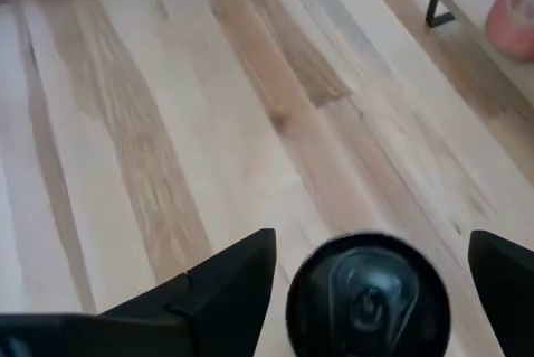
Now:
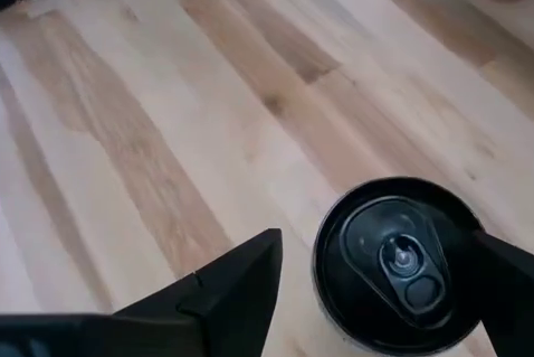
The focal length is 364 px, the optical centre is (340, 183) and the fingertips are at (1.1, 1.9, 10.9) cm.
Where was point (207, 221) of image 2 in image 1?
[194, 227]
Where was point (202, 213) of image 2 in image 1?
[191, 218]
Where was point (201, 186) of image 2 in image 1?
[196, 191]
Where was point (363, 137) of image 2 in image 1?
[359, 171]
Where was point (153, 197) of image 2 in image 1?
[148, 194]
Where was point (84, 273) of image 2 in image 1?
[68, 257]
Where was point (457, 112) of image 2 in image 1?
[456, 162]
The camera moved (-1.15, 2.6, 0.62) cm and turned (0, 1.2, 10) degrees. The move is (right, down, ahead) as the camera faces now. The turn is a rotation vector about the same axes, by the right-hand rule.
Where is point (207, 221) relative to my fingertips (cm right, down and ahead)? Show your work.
In image 1: (194, 227)
Lens distortion: small
Without the rotation = (194, 227) rotated by (0, -1.2, -10) degrees = (195, 253)
Disparity in y = 253 - 221 = 32 px
Pixels from centre = 253 - 183 = 70 px
Depth = (focal length · move down - pixels from centre · move ahead) / disparity = (364 · 2.6 - 70 · 0.62) / 32 = (946.4 - 43.4) / 32 = 903 / 32 = 28.2 cm
Right of the camera = (x - centre x) · depth / focal length = (207 - 340) · 28.2 / 364 = -10.3 cm
Down from the camera = (y - centre y) · depth / focal length = (221 - 183) · 28.2 / 364 = 2.9 cm
Offset = (right, down, depth) - fingertips = (-10.3, 2.9, 28.2) - (1.1, 1.9, 10.9) = (-11.4, 1.0, 17.3) cm
Between the fingers? no
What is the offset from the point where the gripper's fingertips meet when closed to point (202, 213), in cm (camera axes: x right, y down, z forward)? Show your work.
In image 1: (191, 218)
Lens distortion: small
Without the rotation = (191, 218) rotated by (0, -1.2, -10) degrees = (191, 245)
Disparity in y = 245 - 213 = 32 px
Pixels from centre = 245 - 183 = 62 px
Depth = (focal length · move down - pixels from centre · move ahead) / disparity = (364 · 2.6 - 62 · 0.62) / 32 = (946.4 - 38.44) / 32 = 907.96 / 32 = 28.4 cm
Right of the camera = (x - centre x) · depth / focal length = (202 - 340) · 28.4 / 364 = -10.8 cm
Down from the camera = (y - centre y) · depth / focal length = (213 - 183) · 28.4 / 364 = 2.3 cm
Offset = (right, down, depth) - fingertips = (-10.8, 2.3, 28.4) - (1.1, 1.9, 10.9) = (-11.9, 0.4, 17.5) cm
Between the fingers? no
